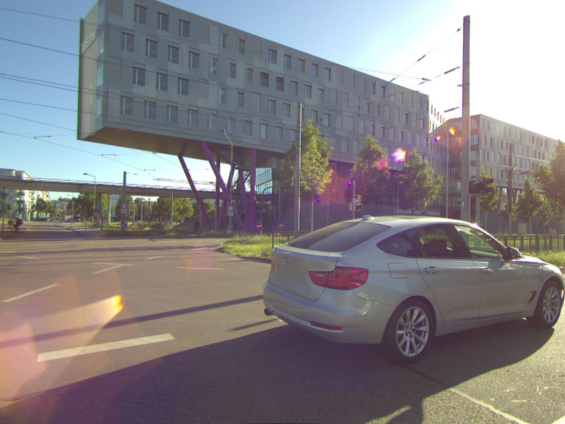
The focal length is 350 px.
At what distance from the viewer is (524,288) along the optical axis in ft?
15.7

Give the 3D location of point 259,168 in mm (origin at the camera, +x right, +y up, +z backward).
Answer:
(-4051, 7580, -62303)

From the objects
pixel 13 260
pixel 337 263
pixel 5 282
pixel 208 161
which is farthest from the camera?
pixel 208 161

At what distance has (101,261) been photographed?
10756 millimetres

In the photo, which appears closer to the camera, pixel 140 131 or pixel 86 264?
pixel 86 264

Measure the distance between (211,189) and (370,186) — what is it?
35.5 metres

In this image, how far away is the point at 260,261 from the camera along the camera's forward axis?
9.76ft

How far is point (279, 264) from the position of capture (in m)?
3.04

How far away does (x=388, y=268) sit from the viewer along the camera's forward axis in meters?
3.52

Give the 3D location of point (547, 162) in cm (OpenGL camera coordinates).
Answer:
(1764, 320, -2306)

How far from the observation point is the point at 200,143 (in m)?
47.4

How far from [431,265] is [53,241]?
65.1ft

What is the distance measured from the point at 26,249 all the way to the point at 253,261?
14954mm

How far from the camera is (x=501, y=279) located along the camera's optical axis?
453cm

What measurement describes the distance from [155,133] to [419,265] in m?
46.0

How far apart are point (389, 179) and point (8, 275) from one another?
151 feet

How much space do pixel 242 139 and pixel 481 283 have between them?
4808cm

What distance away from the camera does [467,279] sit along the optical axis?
13.4 ft

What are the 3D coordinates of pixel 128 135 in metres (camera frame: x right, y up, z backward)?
(-20.55, 9.79, -46.40)

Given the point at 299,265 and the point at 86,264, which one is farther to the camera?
the point at 86,264

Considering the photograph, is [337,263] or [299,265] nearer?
[299,265]

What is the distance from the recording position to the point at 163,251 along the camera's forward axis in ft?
46.9

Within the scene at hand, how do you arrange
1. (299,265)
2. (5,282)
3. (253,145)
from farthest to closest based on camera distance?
(253,145) > (5,282) > (299,265)
